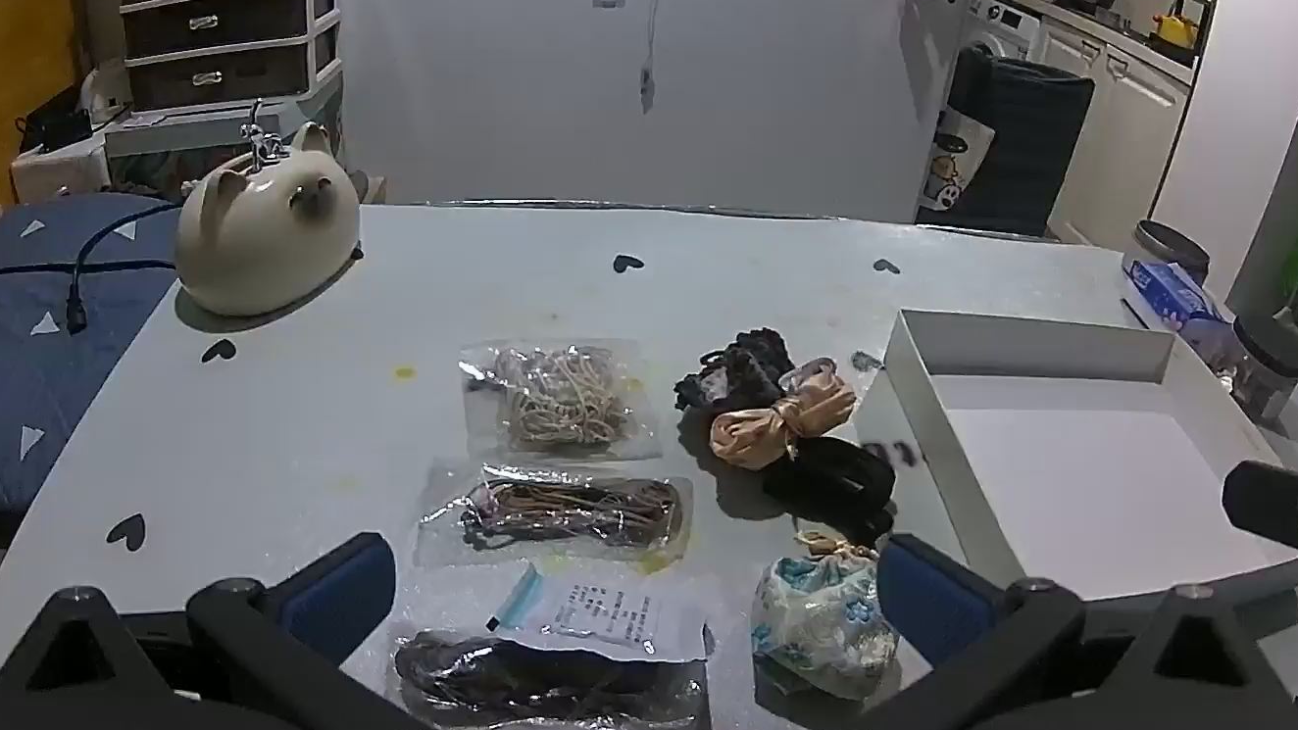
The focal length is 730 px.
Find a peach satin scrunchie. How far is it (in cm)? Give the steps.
Pixel: (748, 440)
Endpoints: (716, 454), (851, 388)
Apparent size = √((851 − 716)² + (454 − 388)²) = 150 px
True size ≈ 9.0 cm
Depth = focal length × true size / apparent size = 730 × 9.0 / 150 = 43.8 cm
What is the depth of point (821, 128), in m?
1.323
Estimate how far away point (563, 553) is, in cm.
39.7
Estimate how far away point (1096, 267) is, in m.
0.751
